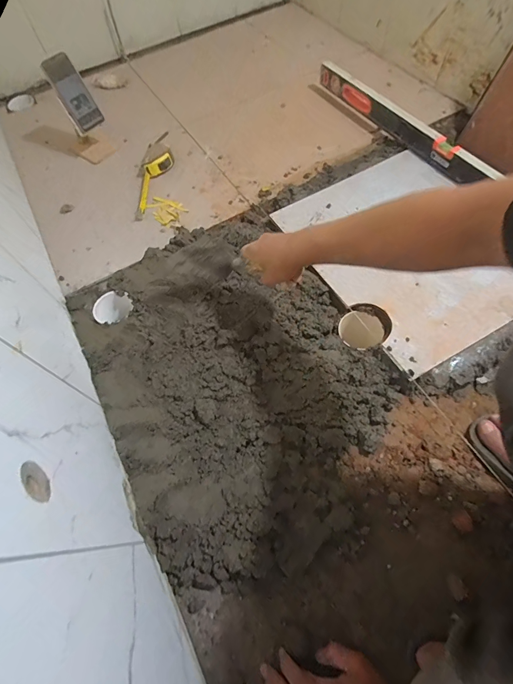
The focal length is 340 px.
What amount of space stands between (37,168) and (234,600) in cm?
120.4

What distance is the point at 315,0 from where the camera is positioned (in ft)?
4.936

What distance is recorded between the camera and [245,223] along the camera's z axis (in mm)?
856

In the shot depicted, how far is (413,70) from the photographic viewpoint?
112.8cm

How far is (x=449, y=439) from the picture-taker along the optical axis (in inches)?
23.78

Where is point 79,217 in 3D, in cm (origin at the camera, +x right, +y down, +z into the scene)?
(-46.9, -33.0, 91.4)

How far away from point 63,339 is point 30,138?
90.9 centimetres

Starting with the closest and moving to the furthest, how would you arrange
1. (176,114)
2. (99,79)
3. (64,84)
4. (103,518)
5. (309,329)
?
(103,518) < (309,329) < (64,84) < (176,114) < (99,79)

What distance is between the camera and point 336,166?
932 millimetres

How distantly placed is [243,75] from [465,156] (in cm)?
85.3

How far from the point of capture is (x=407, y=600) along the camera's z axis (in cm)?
51.3

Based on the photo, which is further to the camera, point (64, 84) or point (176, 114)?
point (176, 114)

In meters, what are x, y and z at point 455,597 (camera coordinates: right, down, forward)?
(0.291, 0.375, 0.506)

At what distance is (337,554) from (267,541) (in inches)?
4.34

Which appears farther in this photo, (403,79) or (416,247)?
(403,79)

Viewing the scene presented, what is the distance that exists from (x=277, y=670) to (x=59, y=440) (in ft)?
1.410

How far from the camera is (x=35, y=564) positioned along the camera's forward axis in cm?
27.9

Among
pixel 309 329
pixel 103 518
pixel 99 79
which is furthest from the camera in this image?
pixel 99 79

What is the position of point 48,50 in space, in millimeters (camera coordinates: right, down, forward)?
(-751, -1052, 1245)

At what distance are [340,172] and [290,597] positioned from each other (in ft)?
3.101

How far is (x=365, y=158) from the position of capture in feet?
3.098

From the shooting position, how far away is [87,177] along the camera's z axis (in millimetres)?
985

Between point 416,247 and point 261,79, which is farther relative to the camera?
point 261,79
